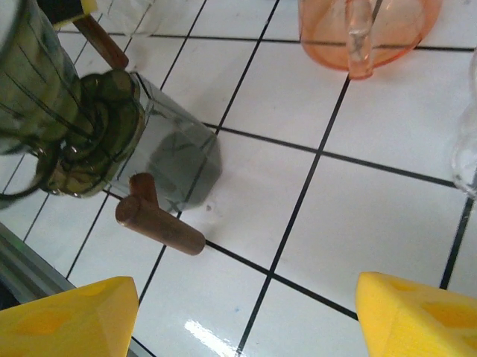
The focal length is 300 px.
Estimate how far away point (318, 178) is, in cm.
22.3
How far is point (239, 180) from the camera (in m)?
0.252
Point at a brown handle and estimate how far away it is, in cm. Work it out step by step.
Pixel: (95, 33)
Opposite edges: (95, 48), (109, 35)
Span in the image = √((109 - 95)² + (48 - 35)²) = 19 px
Real span ≈ 2.1 cm
Depth = focal length · real span / span in the image = 300 · 2.1 / 19 = 33.2 cm
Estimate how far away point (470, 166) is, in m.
0.183
